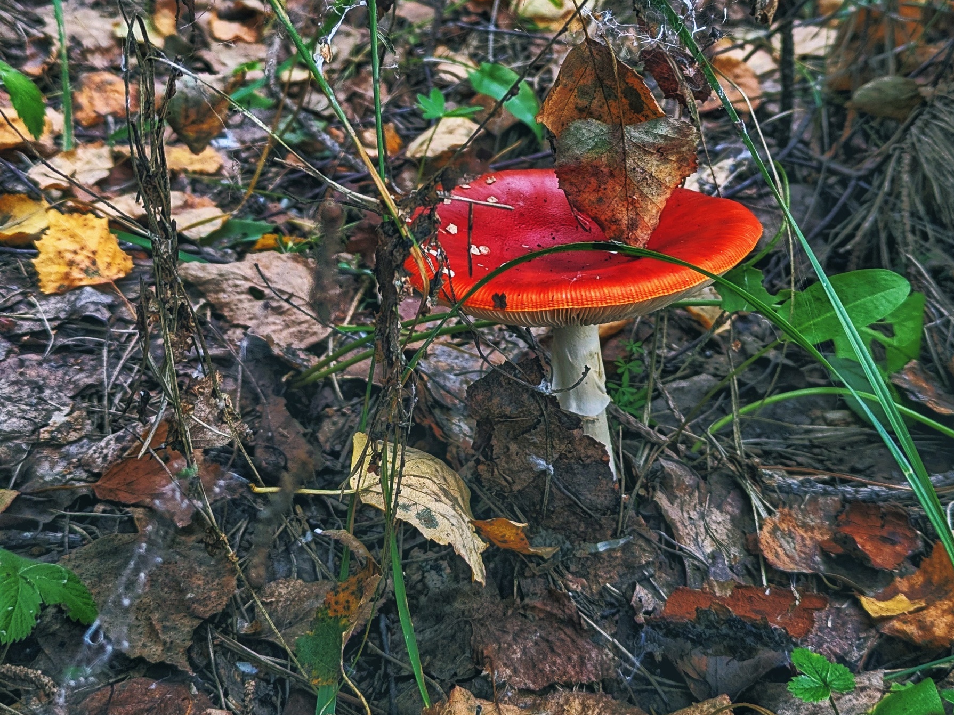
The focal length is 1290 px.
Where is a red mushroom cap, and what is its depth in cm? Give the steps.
Location: (585, 267)
Edge pixels: (406, 263), (748, 252)
Span in the image = sqrt((748 - 406)**2 + (263 - 252)**2) = 342 px
Actual span ~ 11.2 cm
Distance from the camera = focal length * actual span / span in the image = 1290 * 11.2 / 342 = 42.2 cm
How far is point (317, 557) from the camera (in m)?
0.435
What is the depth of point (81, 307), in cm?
52.4
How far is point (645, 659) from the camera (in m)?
0.422
